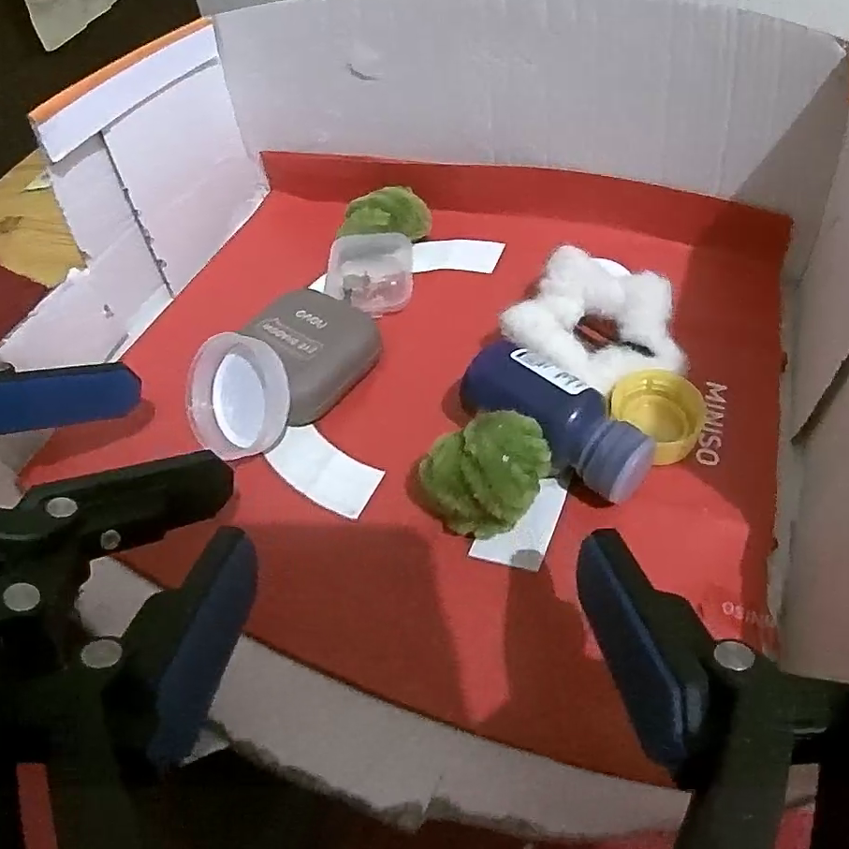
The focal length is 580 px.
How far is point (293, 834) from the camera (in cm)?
10.5
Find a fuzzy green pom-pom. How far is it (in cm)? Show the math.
Position in the image: (489, 461)
Opposite edges: (460, 428), (517, 522)
Span in pixels = sqrt((517 - 460)**2 + (522 - 428)**2) = 110 px
Actual span ~ 2.8 cm
Depth = focal length * actual span / span in pixels = 580 * 2.8 / 110 = 14.8 cm
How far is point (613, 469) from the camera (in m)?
0.144
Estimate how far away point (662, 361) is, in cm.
17.7
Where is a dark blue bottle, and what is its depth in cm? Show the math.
Position in the image: (559, 410)
Opposite edges: (475, 356), (639, 484)
Span in pixels = sqrt((639 - 475)**2 + (484 - 356)**2) = 208 px
Actual span ~ 6.0 cm
Depth = focal length * actual span / span in pixels = 580 * 6.0 / 208 = 16.7 cm
